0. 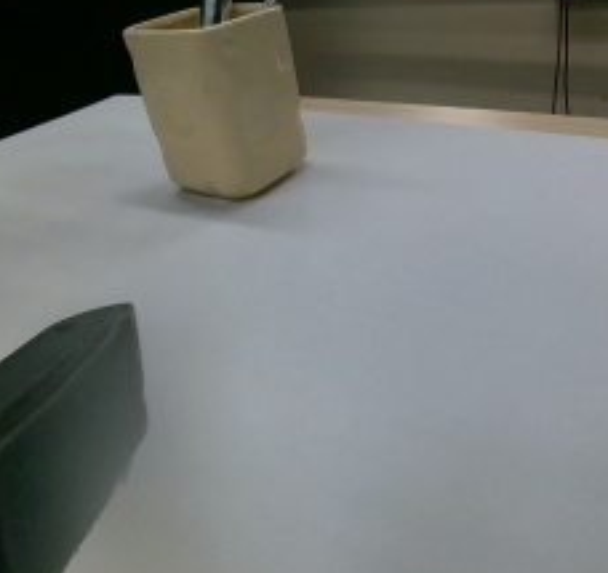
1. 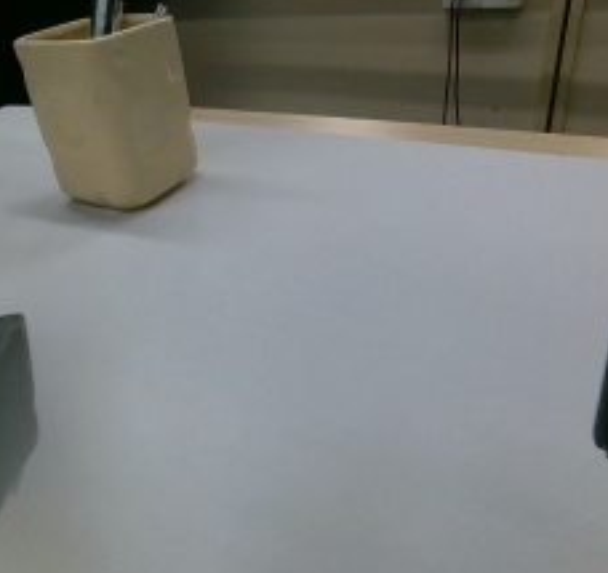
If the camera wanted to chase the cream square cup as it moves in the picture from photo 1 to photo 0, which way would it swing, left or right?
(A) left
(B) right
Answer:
B
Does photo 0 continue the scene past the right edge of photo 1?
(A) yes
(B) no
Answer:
B
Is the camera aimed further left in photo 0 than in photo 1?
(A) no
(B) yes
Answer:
B
